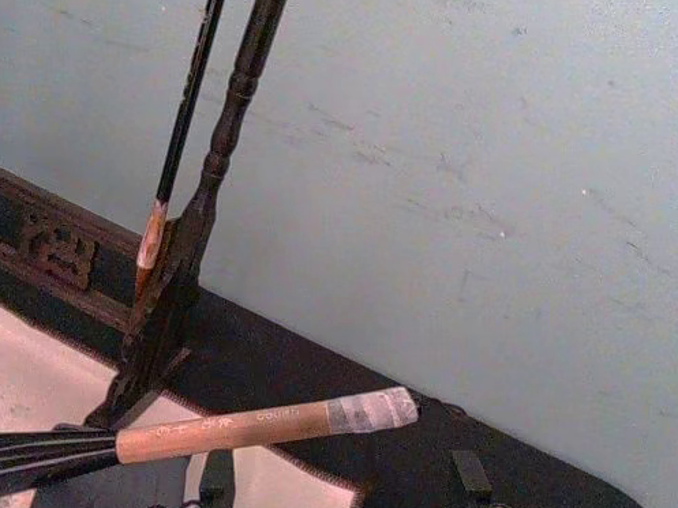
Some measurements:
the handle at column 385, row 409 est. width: 1.2 centimeters
